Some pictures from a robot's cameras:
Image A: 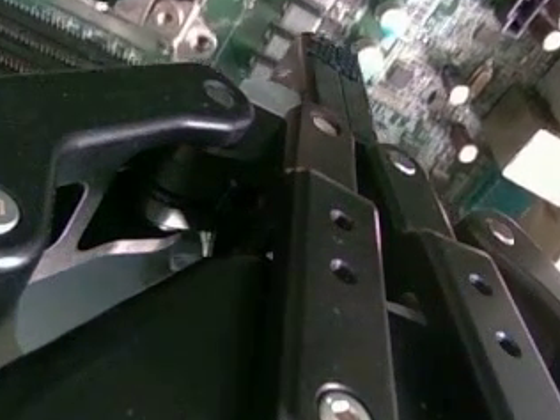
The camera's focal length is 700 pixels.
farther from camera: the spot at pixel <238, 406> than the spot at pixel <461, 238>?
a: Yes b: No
b
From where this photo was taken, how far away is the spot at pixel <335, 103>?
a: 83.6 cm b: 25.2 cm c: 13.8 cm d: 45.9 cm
c
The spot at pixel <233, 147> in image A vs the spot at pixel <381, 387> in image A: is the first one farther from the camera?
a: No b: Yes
b
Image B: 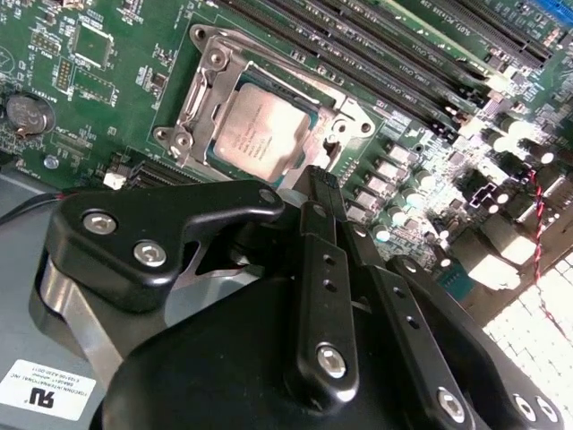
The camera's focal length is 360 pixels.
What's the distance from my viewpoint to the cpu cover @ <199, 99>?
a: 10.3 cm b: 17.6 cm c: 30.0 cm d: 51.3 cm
b
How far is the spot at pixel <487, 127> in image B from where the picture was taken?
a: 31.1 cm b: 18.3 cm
b
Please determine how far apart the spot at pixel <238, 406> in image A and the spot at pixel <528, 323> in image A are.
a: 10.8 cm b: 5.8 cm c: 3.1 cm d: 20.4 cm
b
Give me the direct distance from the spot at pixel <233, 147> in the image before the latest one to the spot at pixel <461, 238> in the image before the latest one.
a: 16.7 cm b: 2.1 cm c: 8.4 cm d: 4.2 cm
d
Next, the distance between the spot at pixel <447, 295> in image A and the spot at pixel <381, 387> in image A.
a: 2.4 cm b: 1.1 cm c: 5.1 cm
a
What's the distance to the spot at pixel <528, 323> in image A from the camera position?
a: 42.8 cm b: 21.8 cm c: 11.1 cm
c
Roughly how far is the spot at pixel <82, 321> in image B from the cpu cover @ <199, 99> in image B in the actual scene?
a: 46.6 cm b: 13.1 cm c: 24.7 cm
b
